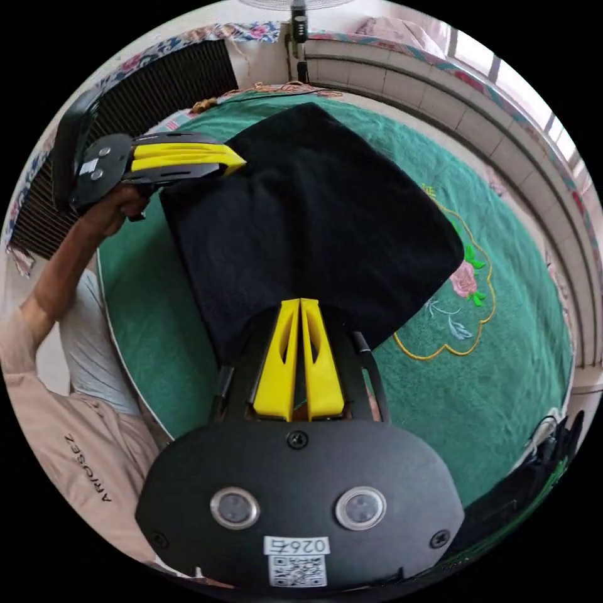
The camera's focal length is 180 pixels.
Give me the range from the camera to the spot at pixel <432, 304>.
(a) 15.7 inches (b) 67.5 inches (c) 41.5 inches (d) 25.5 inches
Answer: (a) 15.7 inches
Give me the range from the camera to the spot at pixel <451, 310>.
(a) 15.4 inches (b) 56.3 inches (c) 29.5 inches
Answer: (a) 15.4 inches
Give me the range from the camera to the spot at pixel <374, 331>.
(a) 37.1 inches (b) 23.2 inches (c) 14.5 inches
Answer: (c) 14.5 inches
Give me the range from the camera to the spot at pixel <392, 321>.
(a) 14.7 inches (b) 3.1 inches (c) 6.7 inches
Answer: (a) 14.7 inches
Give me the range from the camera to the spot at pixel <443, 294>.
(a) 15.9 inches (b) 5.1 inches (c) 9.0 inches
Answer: (a) 15.9 inches
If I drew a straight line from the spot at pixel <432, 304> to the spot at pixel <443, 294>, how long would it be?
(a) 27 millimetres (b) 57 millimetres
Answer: (b) 57 millimetres
